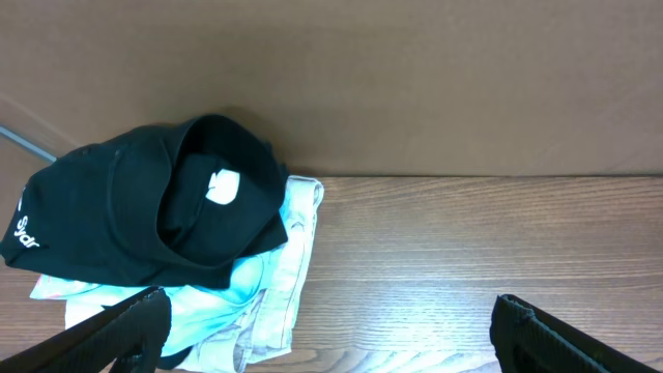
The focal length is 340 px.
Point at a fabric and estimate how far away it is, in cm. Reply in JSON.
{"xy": [125, 223], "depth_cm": 27.0}
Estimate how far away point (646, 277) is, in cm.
46.5
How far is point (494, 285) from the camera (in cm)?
46.5
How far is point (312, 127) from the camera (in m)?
0.413
